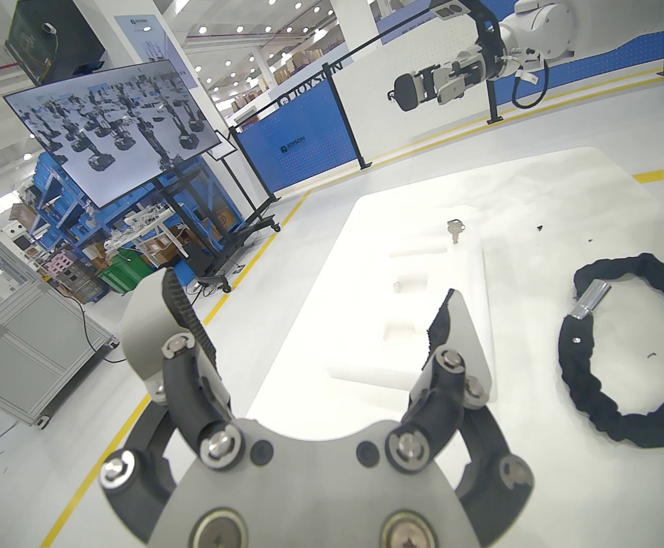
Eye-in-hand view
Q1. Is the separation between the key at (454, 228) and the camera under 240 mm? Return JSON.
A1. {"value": false}

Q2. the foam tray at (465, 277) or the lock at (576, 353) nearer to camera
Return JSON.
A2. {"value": "lock"}

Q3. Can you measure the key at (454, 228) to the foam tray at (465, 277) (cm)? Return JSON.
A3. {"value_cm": 11.8}

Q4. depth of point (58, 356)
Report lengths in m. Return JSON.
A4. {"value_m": 2.046}

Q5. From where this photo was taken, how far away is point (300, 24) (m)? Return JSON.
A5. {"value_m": 4.342}

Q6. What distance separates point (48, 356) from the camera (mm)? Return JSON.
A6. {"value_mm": 1970}

